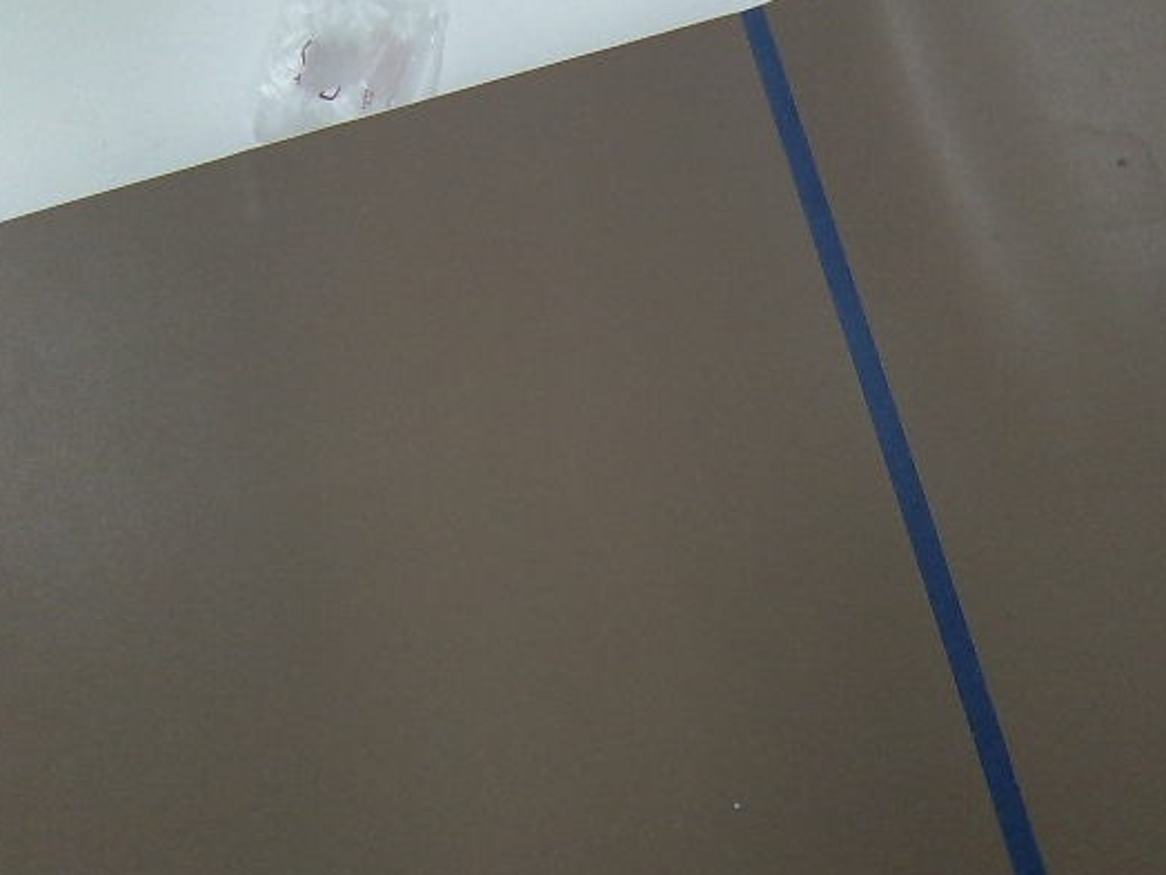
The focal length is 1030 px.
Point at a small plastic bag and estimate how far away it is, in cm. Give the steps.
Location: (350, 50)
Opposite edges: (267, 66), (438, 72)
Size in pixels = sqrt((438 - 267)^2 + (72 - 66)^2) = 171 px
Physical size: about 10.3 cm
Depth = focal length * physical size / size in pixels = 1030 * 10.3 / 171 = 62.0 cm
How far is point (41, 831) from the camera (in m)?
0.403
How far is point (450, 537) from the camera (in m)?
0.410
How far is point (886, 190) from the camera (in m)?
0.421
